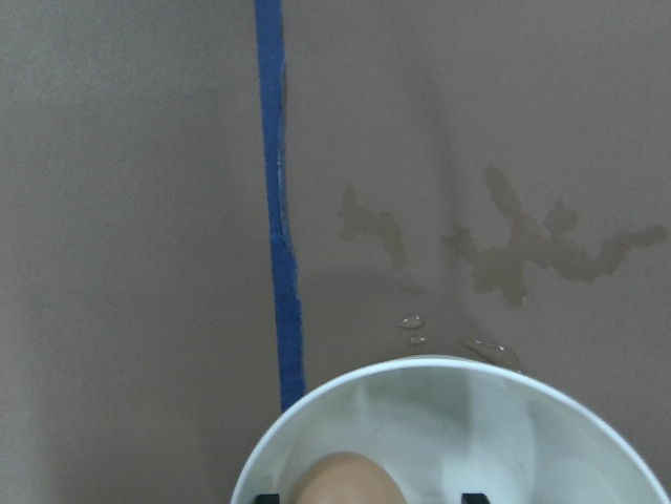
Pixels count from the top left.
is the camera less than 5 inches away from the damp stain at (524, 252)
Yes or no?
No
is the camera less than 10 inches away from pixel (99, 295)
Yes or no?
Yes
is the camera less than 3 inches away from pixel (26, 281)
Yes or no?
No
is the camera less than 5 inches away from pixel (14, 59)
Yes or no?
No
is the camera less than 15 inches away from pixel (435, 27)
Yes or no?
Yes
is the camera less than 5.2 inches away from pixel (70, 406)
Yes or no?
No
